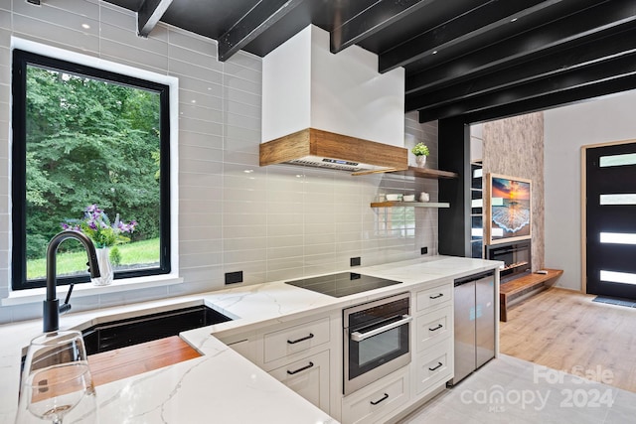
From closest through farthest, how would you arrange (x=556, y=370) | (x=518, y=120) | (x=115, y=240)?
(x=115, y=240)
(x=556, y=370)
(x=518, y=120)

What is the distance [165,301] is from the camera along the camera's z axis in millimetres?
1833

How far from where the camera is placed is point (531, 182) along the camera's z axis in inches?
216

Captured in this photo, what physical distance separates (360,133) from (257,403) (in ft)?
5.78

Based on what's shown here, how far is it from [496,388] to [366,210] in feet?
5.80

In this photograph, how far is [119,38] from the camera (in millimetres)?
1756

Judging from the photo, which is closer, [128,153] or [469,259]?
[128,153]

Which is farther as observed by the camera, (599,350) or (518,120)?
(518,120)

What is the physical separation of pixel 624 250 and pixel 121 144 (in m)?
6.79

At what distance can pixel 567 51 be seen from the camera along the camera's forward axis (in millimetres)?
2219

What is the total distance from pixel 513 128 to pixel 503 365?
147 inches

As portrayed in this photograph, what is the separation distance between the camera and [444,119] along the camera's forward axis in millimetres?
3609

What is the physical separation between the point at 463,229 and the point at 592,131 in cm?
390

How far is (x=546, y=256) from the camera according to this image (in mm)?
5996

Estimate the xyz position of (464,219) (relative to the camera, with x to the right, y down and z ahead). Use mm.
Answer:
(1561, 85, 3455)

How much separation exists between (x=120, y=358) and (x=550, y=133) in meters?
7.16

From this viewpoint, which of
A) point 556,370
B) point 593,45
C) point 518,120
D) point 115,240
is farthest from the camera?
point 518,120

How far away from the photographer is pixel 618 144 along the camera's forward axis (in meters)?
5.10

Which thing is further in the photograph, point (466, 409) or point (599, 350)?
point (599, 350)

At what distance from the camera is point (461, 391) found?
8.39 feet

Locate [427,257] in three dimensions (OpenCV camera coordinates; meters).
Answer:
(1.17, 0.49, 3.46)

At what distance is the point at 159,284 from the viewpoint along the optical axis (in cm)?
187

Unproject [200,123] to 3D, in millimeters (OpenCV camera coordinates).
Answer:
(-735, -552, 2023)
